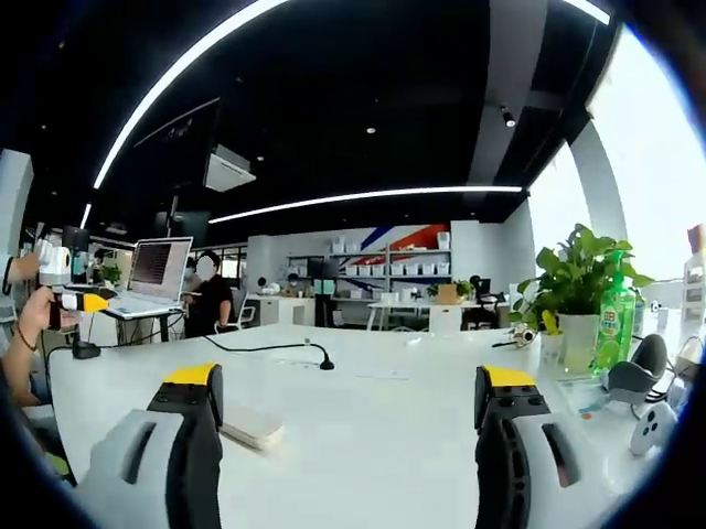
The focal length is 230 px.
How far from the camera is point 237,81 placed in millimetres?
1655

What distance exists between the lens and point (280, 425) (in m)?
0.237

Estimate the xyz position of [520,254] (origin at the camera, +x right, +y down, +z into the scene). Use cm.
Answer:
(337.4, -19.5, 372.5)

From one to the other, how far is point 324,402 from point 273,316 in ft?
10.956

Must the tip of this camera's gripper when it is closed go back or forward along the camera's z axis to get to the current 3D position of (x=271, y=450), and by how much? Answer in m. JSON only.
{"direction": "forward", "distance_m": 0.076}

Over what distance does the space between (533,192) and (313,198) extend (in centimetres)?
407.4

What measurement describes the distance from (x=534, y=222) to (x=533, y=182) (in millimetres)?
715

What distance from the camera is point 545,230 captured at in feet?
8.946

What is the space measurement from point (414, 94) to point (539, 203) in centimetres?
274.9

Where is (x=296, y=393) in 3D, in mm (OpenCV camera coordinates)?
(-103, 248, 385)

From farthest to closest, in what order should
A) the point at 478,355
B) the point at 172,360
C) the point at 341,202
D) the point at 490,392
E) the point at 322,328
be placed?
the point at 341,202 → the point at 322,328 → the point at 478,355 → the point at 172,360 → the point at 490,392

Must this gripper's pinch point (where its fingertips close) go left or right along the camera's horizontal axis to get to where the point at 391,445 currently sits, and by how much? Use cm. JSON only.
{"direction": "right", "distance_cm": 4.1}

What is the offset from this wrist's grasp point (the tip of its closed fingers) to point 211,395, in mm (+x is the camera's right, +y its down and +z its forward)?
(-73, 3, -50)

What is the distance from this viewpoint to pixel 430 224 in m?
5.261

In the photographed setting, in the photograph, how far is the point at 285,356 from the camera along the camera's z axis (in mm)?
627

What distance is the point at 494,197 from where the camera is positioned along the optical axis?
403.4 cm

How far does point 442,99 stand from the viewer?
192.0cm

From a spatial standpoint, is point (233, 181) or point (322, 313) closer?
point (233, 181)

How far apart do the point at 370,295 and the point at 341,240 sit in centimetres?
148.3

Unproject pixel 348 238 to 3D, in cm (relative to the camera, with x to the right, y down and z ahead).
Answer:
(-5.9, -63.7, 584.8)

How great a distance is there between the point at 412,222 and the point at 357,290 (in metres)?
2.089

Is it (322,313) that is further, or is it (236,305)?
(322,313)

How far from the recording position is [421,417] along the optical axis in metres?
0.294

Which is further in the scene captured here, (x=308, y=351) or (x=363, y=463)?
(x=308, y=351)

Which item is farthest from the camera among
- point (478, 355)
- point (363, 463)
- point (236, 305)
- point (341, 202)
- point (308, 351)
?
point (341, 202)

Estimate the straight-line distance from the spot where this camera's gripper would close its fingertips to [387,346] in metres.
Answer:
0.706

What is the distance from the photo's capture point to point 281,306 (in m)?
3.487
